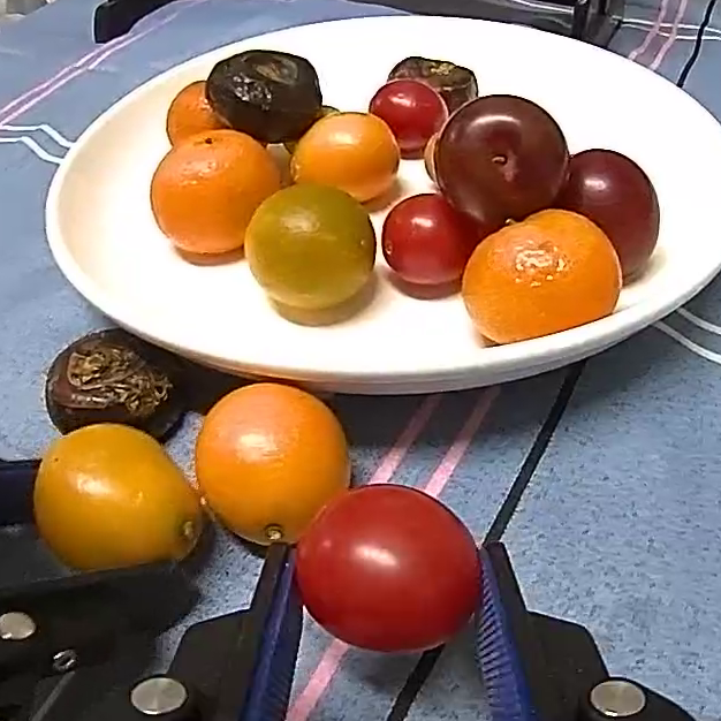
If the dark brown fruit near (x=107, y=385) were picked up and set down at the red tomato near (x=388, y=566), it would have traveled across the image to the right.
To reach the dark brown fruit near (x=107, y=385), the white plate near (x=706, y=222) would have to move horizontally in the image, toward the left.
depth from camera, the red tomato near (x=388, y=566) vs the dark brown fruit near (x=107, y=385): closer
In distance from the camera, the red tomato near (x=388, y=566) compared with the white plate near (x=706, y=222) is closer.
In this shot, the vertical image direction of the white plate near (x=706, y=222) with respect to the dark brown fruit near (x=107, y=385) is up.
